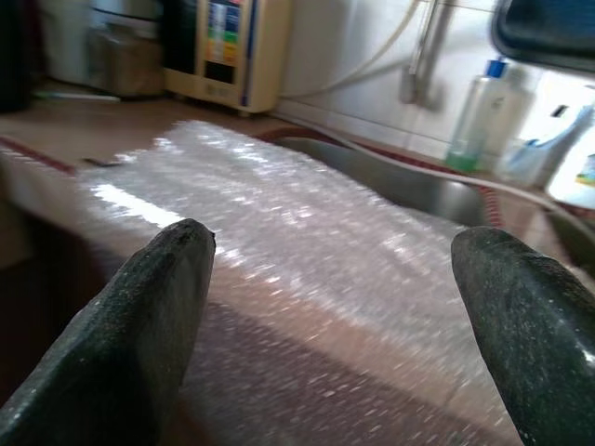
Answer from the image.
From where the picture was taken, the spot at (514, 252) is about 7.9 centimeters away.
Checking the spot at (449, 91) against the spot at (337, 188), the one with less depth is the spot at (337, 188).
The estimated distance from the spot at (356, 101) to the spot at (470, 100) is 23.0 centimeters.
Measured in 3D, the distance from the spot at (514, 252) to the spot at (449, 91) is 74.5 centimeters.
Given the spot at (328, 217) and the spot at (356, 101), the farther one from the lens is the spot at (356, 101).
